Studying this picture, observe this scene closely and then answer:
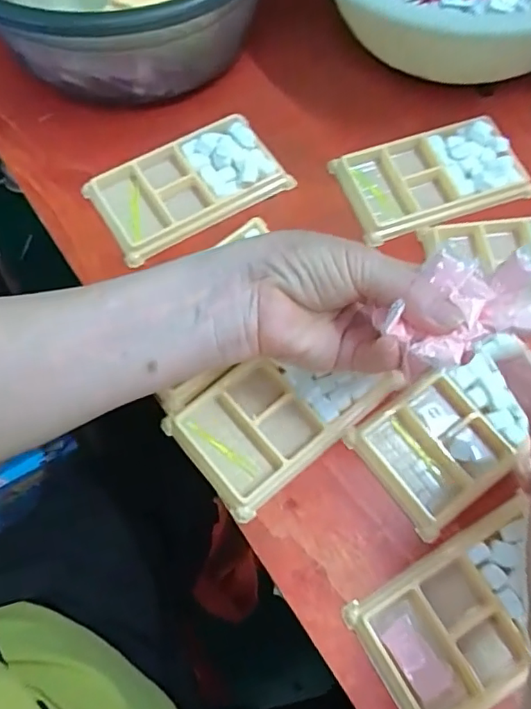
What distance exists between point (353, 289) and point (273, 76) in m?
0.277

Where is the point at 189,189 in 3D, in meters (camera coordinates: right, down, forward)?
(-0.056, -0.122, 0.411)

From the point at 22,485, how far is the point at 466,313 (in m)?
0.528

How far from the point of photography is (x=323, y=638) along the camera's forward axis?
0.296 metres

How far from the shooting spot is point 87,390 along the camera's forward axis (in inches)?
10.95

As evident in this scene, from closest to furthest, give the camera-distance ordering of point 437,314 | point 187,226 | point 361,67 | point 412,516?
point 437,314 < point 412,516 < point 187,226 < point 361,67

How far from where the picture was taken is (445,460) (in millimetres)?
329

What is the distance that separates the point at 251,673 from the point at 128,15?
526mm

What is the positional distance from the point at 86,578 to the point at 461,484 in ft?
0.962

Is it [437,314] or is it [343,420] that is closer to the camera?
[437,314]

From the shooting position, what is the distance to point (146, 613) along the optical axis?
0.443 meters

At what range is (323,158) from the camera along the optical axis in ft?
1.403

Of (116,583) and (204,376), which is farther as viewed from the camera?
(116,583)

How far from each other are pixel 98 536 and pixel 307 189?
1.101 feet

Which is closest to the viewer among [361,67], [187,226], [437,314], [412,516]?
[437,314]

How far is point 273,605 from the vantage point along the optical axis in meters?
0.546

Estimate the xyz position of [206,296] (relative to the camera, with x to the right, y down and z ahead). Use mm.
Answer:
(-30, -30, 284)

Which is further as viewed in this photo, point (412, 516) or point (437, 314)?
point (412, 516)

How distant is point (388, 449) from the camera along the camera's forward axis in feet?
1.145

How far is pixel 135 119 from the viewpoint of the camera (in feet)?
1.460

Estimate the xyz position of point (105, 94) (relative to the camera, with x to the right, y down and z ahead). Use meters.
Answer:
(-0.122, -0.199, 0.426)

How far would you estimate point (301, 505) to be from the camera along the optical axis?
0.326 metres

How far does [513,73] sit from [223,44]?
22.8cm
